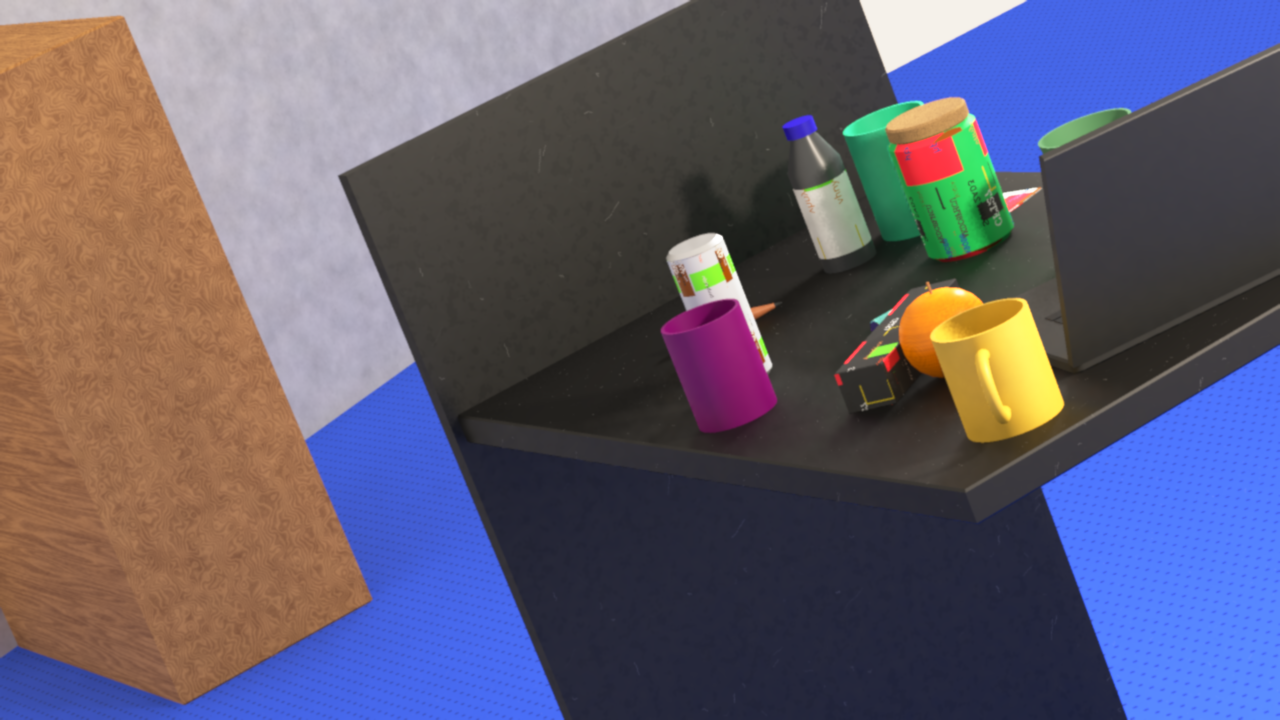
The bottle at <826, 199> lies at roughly 3.54 m from the camera.
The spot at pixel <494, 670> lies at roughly 5.62 m from the camera.
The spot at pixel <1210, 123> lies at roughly 2.91 m from the camera.
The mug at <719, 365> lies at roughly 3.20 m from the camera.
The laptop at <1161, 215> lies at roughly 2.94 m from the camera.
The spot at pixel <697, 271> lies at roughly 3.28 m from the camera.
